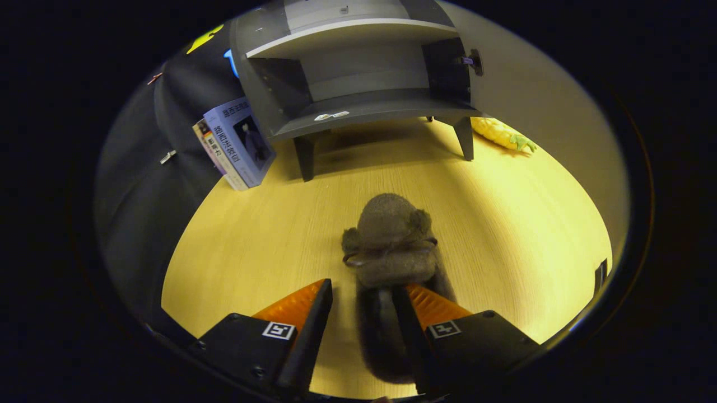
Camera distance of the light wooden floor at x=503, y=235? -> I'd estimate 18.4 centimeters.
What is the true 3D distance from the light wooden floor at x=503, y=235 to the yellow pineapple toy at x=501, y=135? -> ~28.9 centimeters
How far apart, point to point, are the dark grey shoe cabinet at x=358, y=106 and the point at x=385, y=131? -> Straight line: 20.4 centimeters.
